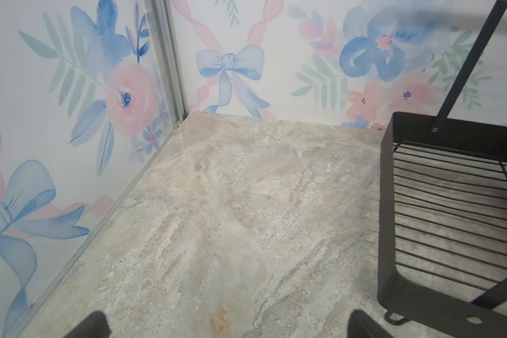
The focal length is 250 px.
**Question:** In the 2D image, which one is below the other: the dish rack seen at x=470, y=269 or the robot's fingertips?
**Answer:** the robot's fingertips

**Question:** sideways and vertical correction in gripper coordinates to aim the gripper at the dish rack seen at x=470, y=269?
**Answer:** 26.9cm to the right and 11.3cm down

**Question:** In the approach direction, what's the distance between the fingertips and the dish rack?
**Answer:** 13.9cm

